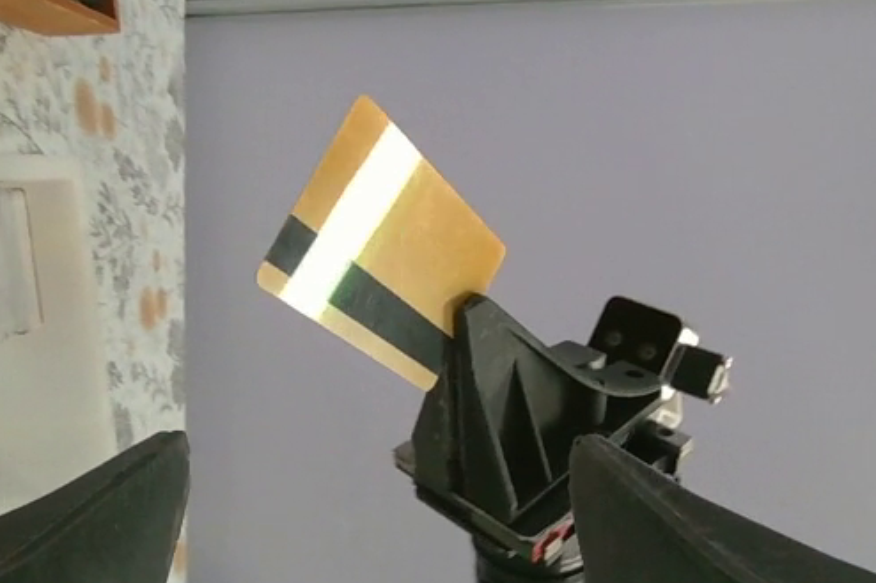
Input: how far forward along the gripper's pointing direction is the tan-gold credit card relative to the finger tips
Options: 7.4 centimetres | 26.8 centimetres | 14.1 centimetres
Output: 7.4 centimetres
